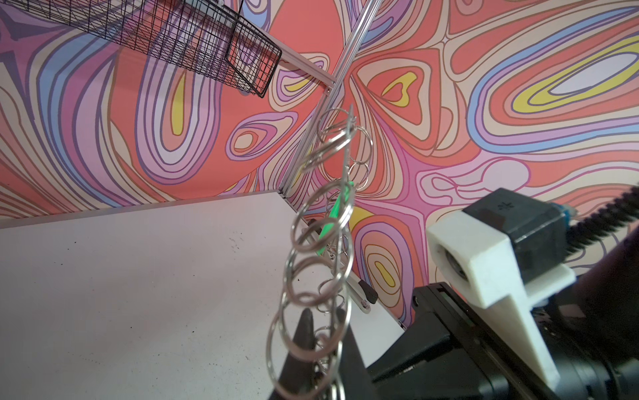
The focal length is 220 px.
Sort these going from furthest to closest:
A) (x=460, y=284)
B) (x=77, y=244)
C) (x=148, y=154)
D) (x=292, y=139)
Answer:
1. (x=292, y=139)
2. (x=148, y=154)
3. (x=77, y=244)
4. (x=460, y=284)

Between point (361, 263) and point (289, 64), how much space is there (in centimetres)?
66.5

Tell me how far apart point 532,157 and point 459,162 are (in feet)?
0.487

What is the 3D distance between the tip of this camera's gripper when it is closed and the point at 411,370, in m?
0.072

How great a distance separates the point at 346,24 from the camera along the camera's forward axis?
2.332ft

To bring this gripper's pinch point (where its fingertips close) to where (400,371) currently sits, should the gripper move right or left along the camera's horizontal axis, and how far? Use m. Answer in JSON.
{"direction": "right", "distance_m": 0.047}

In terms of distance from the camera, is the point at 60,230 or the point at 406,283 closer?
the point at 60,230

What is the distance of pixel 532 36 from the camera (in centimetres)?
51.1

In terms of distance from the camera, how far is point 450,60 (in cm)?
61.0

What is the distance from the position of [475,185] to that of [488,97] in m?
0.211

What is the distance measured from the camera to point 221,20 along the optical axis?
0.461 metres

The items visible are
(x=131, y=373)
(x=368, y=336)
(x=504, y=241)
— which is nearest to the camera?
(x=504, y=241)

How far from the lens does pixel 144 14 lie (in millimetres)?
392

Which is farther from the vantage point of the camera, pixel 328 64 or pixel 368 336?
pixel 328 64

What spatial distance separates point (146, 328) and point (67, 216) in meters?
0.300

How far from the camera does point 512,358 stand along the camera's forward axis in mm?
119

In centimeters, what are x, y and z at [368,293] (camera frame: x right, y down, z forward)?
(13.7, 26.2, 65.1)

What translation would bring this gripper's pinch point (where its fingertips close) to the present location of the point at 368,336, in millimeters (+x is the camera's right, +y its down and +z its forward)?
(125, 296, 498)

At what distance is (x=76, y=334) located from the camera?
0.333m

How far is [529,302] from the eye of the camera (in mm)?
97

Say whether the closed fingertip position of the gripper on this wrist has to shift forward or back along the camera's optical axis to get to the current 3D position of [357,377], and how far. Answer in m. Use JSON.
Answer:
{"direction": "back", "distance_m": 0.033}

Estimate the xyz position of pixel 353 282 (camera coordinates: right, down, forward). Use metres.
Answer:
(0.096, 0.240, 0.673)

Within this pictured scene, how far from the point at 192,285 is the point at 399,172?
0.625 meters

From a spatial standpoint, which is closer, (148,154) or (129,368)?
(129,368)

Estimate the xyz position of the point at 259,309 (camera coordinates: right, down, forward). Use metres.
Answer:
(-0.140, 0.236, 0.502)

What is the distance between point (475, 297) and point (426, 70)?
0.708 m

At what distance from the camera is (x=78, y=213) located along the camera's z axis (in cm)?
48.1
